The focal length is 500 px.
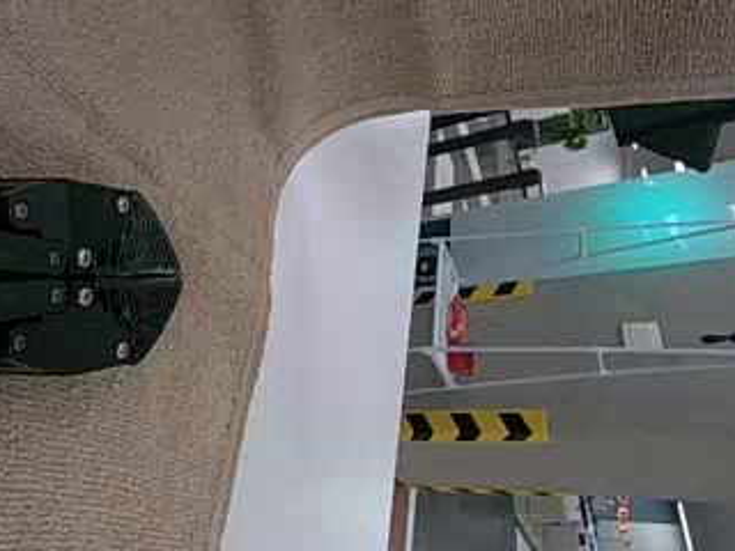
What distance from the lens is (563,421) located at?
6.132 feet

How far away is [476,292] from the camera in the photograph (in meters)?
2.36

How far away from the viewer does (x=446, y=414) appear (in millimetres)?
2048

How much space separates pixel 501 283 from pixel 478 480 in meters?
0.94

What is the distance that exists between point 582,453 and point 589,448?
0.194ft

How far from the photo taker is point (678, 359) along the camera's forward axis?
1826 millimetres

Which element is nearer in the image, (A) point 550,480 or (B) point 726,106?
(B) point 726,106

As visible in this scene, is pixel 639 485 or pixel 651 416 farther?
pixel 639 485

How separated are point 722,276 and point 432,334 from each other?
44.20 inches

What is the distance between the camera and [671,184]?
7.674 ft

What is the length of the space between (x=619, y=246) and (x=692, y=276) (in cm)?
29.7

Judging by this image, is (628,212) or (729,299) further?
(628,212)

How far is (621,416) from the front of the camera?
1791 millimetres

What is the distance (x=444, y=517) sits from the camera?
3.05 metres

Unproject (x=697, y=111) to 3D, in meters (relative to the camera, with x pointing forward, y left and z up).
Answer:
(1.635, -1.044, 0.523)

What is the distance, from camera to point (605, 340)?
1.98m

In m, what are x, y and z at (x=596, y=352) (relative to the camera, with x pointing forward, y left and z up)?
(1.768, -0.786, -0.266)

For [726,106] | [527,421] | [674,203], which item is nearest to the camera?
[726,106]

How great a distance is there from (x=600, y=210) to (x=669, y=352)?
34.14 inches

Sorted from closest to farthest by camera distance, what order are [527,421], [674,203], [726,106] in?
[726,106]
[527,421]
[674,203]

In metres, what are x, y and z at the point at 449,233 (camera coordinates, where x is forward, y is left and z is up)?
(2.686, -0.428, 0.226)

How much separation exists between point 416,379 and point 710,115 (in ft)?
4.60

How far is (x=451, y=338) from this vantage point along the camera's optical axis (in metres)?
2.15
